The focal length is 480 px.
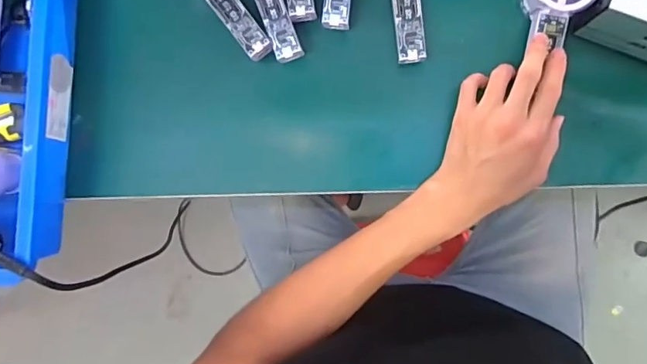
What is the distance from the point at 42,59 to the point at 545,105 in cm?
45.6

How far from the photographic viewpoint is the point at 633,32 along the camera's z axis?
41.9 centimetres

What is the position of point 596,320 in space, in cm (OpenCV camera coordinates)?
(67.8, 34.0, 121.1)

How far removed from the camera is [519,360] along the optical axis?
0.451 meters

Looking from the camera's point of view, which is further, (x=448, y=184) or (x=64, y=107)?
(x=64, y=107)

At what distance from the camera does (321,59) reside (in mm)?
498

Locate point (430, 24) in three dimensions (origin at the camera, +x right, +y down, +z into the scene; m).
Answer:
(0.110, -0.160, 0.478)

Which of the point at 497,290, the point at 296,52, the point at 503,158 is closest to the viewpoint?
the point at 503,158

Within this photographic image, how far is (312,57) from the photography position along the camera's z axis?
497 mm

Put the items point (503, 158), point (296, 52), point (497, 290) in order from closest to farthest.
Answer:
point (503, 158) → point (296, 52) → point (497, 290)

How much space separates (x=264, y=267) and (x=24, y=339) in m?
1.351

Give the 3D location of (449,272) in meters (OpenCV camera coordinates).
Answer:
(0.173, 0.122, 0.667)

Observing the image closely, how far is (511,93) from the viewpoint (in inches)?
16.01

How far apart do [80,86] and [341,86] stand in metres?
0.280

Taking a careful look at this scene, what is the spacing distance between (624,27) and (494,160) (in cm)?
17.4

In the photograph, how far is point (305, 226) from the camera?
2.205ft

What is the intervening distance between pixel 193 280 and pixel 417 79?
1014 mm

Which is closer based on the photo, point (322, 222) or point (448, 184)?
point (448, 184)

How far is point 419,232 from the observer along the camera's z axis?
437 millimetres

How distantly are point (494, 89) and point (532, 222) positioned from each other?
0.285 metres

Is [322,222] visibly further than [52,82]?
Yes

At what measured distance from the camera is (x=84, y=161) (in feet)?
1.736

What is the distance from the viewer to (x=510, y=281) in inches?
24.64
